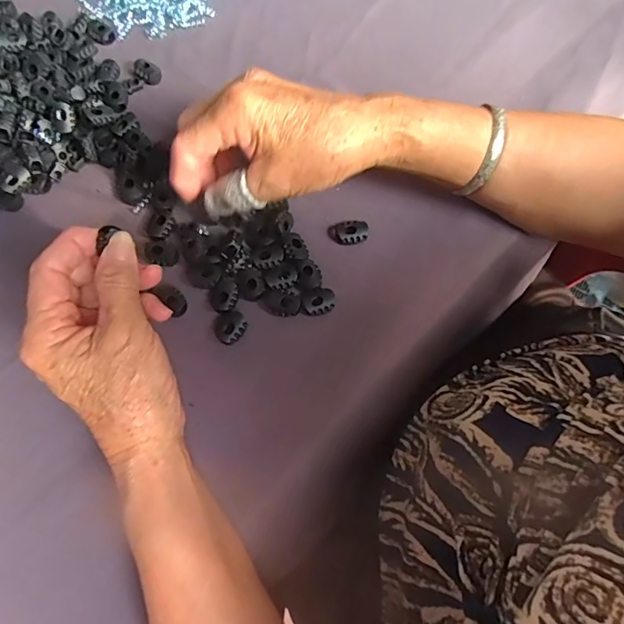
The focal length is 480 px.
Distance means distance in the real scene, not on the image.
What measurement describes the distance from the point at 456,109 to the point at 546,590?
0.821ft

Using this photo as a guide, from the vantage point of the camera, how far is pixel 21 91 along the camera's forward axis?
359 millimetres

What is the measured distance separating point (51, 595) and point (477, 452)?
0.261 metres

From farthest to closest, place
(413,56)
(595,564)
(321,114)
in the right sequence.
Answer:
(413,56) → (321,114) → (595,564)

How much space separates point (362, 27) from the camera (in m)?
0.406

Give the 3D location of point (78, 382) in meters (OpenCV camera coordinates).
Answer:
(-0.116, 0.035, 0.239)

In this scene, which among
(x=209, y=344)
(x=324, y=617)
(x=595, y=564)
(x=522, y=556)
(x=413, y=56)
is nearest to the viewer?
(x=595, y=564)

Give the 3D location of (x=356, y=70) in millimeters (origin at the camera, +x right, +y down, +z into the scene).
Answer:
(36, -196, 391)

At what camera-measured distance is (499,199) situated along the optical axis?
0.308 meters

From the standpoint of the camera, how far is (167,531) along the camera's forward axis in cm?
24.0

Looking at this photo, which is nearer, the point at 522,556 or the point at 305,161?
the point at 522,556

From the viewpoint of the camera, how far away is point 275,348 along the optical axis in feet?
1.045

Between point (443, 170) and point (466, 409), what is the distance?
0.492 ft

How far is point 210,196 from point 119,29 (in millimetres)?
203

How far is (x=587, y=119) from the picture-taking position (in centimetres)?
29.8

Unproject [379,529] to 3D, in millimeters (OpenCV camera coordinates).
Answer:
(44, 142, 314)

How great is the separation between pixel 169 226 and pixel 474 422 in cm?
24.1

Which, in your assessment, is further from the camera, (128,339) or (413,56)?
(413,56)

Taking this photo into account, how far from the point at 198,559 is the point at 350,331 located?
158 millimetres

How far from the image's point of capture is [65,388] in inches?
9.44

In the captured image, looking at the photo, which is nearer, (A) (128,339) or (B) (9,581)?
(A) (128,339)

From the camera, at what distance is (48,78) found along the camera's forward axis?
0.373m

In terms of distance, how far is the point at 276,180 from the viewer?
0.286 m
